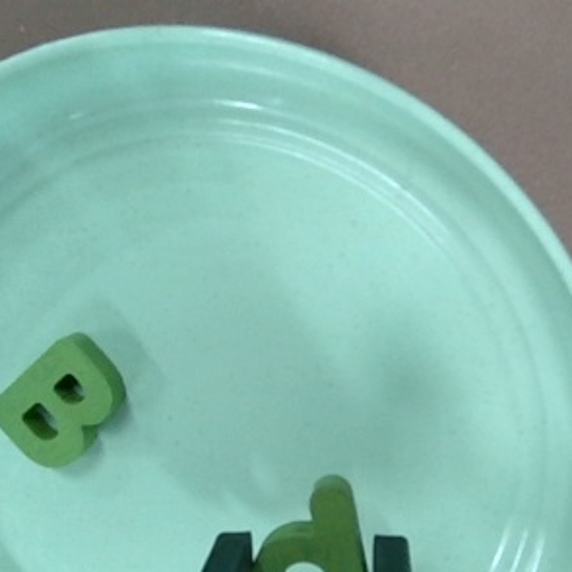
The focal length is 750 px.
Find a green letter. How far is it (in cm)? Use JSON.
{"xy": [51, 412], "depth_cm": 18.7}
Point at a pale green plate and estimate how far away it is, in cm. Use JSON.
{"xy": [318, 287], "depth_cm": 18.1}
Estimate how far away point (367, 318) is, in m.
0.18
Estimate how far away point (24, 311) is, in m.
0.19
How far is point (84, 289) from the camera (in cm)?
18.7
